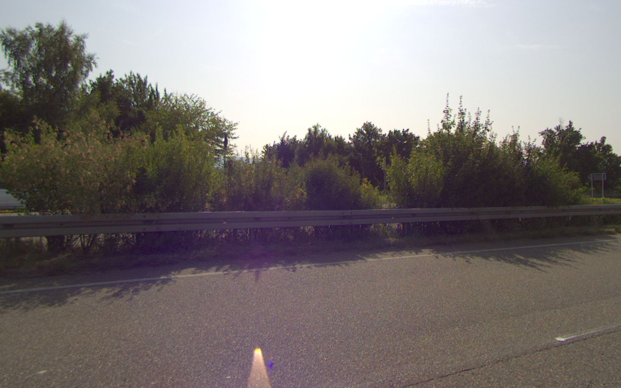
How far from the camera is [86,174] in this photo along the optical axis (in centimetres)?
622

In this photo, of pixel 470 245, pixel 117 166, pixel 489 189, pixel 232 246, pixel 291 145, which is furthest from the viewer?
pixel 291 145

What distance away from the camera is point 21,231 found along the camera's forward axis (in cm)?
615

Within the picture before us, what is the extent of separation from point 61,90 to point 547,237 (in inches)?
1042

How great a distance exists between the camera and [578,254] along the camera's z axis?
897 centimetres

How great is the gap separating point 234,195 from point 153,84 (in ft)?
120

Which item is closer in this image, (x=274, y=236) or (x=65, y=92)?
(x=274, y=236)

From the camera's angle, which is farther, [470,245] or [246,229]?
[470,245]

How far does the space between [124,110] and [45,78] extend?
403 inches

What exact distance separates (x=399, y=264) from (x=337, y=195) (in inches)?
92.3

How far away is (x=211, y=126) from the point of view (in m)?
36.5

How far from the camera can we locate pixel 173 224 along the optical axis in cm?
732

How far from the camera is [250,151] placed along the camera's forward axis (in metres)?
8.63

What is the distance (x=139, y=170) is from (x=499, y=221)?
9.50 m

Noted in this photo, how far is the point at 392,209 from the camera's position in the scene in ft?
32.6

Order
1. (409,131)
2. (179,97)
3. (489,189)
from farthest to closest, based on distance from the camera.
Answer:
(409,131)
(179,97)
(489,189)

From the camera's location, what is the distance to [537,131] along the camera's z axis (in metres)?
56.0

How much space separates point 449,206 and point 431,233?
804mm

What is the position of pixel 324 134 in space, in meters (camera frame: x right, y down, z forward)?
(2.02, -8.38, 64.25)

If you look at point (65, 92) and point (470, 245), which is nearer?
point (470, 245)

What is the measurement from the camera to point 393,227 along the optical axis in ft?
35.7

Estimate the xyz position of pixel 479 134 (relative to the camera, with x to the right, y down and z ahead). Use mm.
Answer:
(4153, -1412, 11052)

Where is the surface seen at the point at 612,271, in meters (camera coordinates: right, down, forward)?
(4.94, 1.21, 7.61)
